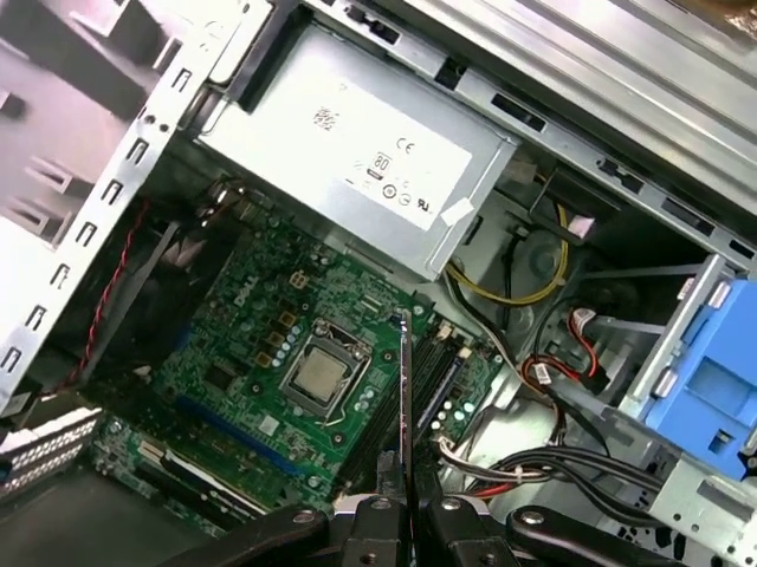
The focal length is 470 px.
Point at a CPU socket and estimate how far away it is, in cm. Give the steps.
Pixel: (332, 360)
Edges: (305, 408), (347, 334)
Size in pixels = √((347 - 305)² + (408 - 334)²) = 85 px
True size ≈ 6.5 cm
Distance = focal length · true size / size in pixels = 470 · 6.5 / 85 = 35.9 cm
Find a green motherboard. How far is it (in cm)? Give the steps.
Pixel: (272, 386)
Edges: (196, 465), (327, 247)
Size in pixels = √((327 - 196)² + (465 - 247)²) = 254 px
True size ≈ 17.8 cm
Distance = focal length · true size / size in pixels = 470 · 17.8 / 254 = 32.9 cm
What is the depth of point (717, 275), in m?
0.22
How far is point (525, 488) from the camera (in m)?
0.38
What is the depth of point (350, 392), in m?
0.36
